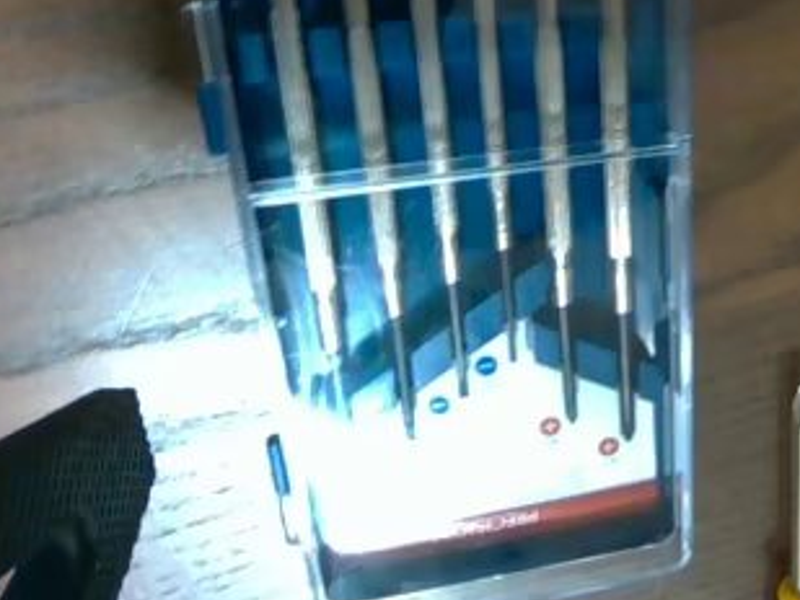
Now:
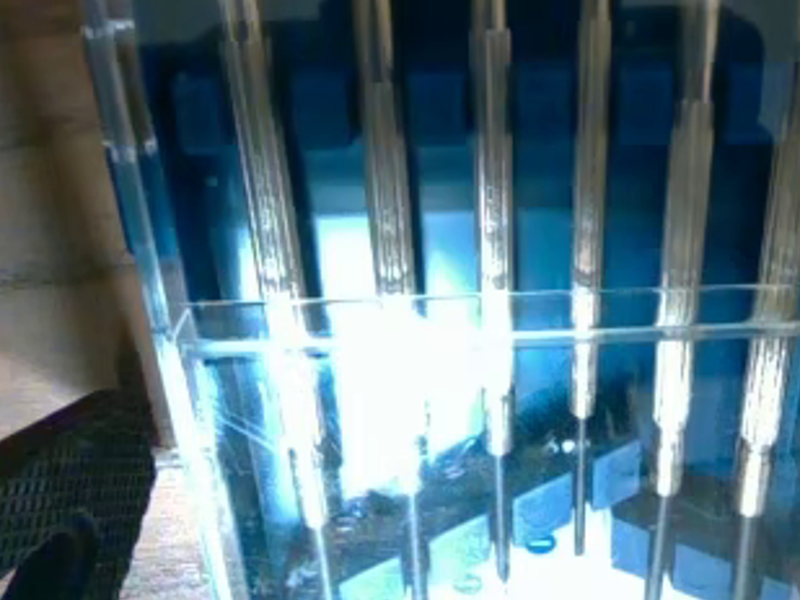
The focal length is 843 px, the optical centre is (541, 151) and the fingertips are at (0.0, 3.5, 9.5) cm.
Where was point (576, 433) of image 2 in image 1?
[501, 262]
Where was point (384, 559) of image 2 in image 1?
[381, 373]
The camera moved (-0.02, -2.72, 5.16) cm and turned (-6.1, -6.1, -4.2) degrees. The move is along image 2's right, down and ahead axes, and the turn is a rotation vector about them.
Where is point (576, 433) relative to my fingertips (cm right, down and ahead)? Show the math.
In image 1: (501, 262)
Lens distortion: small
With the camera's turn undone = (501, 262) rotated by (6.1, 6.1, 4.2) degrees = (586, 172)
Disparity in y = 172 - 433 = -261 px
Pixels from centre = 172 - 151 = 21 px
Depth = (focal length * move down - pixels from centre * move ahead) / disparity = (843 * (-2.72) - 21 * 5.16) / (-261) = (-2292.96 - 108.36) / (-261) = -2401.32 / (-261) = 9.2 cm
Right of the camera = (x - centre x) * depth / focal length = (576 - 541) * 9.2 / 843 = 0.4 cm
Down from the camera = (y - centre y) * depth / focal length = (433 - 151) * 9.2 / 843 = 3.1 cm
Offset = (right, down, depth) - fingertips = (0.4, 3.1, 9.2) - (0.0, 3.5, 9.5) = (0.4, -0.4, -0.3) cm
Between the fingers? yes
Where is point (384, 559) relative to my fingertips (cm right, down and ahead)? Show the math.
In image 1: (381, 373)
Lens distortion: small
With the camera's turn undone = (381, 373) rotated by (6.1, 6.1, 4.2) degrees = (463, 268)
Disparity in y = 268 - 559 = -291 px
Pixels from centre = 268 - 151 = 117 px
Depth = (focal length * move down - pixels from centre * move ahead) / disparity = (843 * (-2.72) - 117 * 5.16) / (-291) = (-2292.96 - 603.72) / (-291) = -2896.68 / (-291) = 10.0 cm
Right of the camera = (x - centre x) * depth / focal length = (384 - 541) * 10.0 / 843 = -1.9 cm
Down from the camera = (y - centre y) * depth / focal length = (559 - 151) * 10.0 / 843 = 4.8 cm
Offset = (right, down, depth) - fingertips = (-1.9, 4.8, 10.0) - (0.0, 3.5, 9.5) = (-1.9, 1.3, 0.5) cm
Between the fingers? maybe
